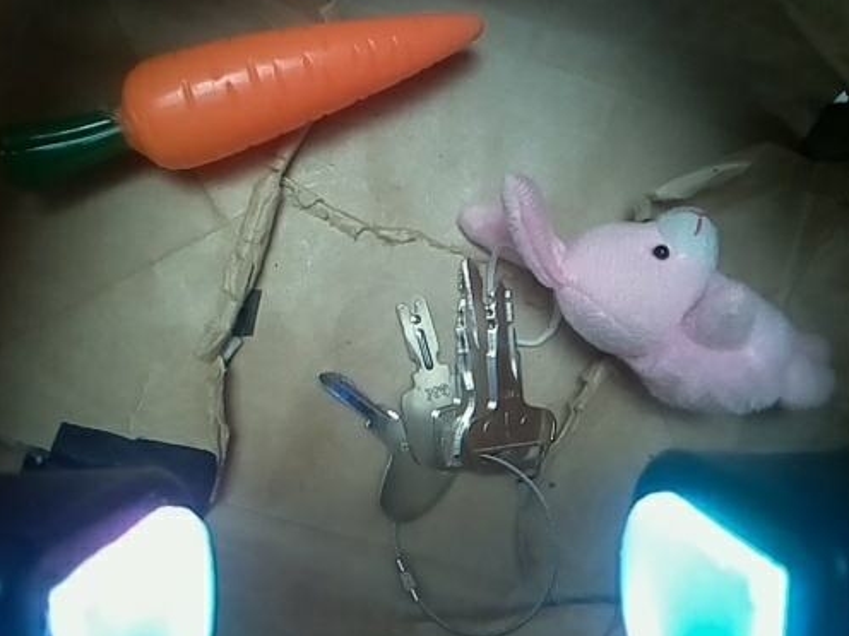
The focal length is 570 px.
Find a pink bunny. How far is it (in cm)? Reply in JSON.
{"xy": [641, 291], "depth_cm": 13.2}
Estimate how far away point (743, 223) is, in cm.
16.4
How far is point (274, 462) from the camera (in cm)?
16.7
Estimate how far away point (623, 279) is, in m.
0.133
